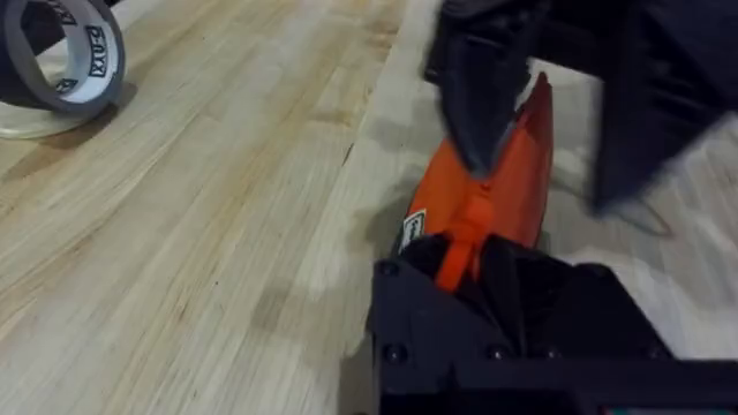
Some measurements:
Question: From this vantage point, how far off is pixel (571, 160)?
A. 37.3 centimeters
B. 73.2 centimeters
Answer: A.

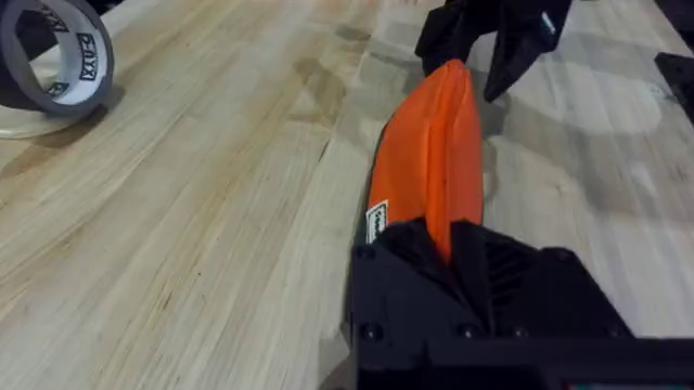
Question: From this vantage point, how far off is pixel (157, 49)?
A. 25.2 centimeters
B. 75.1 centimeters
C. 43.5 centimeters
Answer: C.

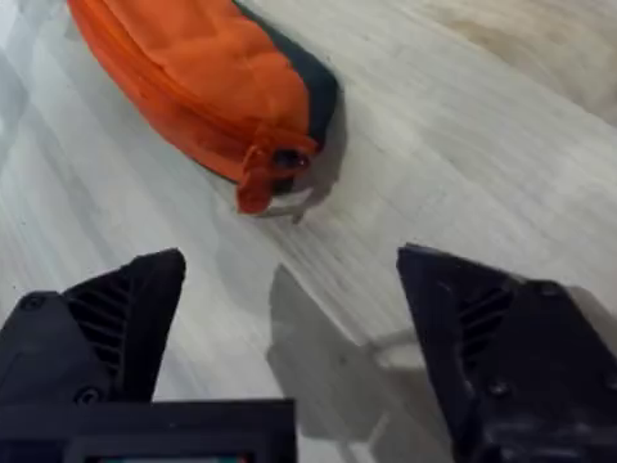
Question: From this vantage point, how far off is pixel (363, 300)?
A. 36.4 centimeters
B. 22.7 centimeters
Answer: B.

